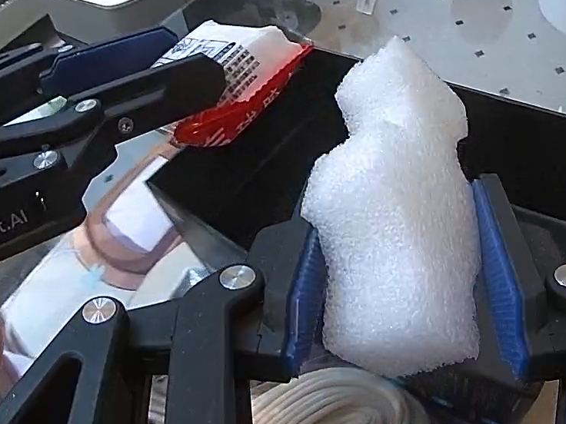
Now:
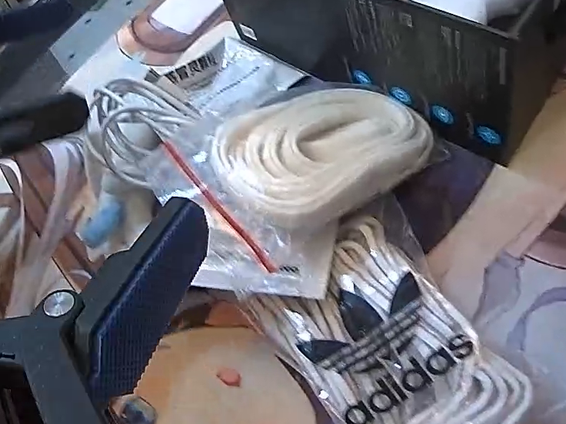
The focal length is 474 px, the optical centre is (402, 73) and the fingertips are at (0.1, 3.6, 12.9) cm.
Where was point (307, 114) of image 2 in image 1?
[296, 411]
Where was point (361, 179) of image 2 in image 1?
out of view
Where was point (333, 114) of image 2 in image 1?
[324, 407]
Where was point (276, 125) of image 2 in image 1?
out of view
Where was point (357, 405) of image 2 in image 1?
out of view
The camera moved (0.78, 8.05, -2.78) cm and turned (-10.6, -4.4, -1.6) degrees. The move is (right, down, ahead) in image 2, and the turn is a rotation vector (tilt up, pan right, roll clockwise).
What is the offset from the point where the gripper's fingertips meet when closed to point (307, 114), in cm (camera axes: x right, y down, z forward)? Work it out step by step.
Same point in image 1: (296, 411)
Lens distortion: too large to triangulate
Estimated depth: about 18.6 cm
Right of the camera = (x - centre x) * depth / focal length = (307 - 402) * 18.6 / 474 = -3.7 cm
Down from the camera = (y - centre y) * depth / focal length = (114 - 73) * 18.6 / 474 = 1.6 cm
From the fingertips = (right, down, depth) - fingertips = (-3.7, 1.6, 18.6) - (0.1, 3.6, 12.9) = (-3.8, -2.0, 5.7) cm
Would closing now pinch that exact spot? no
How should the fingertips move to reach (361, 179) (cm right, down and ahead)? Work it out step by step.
Same point in image 1: out of view, so can't triangulate
Estimated depth: about 16.5 cm
Right of the camera = (x - centre x) * depth / focal length = (361 - 402) * 16.5 / 474 = -1.4 cm
Down from the camera = (y - centre y) * depth / focal length = (179 - 73) * 16.5 / 474 = 3.7 cm
From the fingertips = (right, down, depth) - fingertips = (-1.4, 3.7, 16.5) - (0.1, 3.6, 12.9) = (-1.5, 0.1, 3.6) cm
Would closing now pinch that exact spot? no
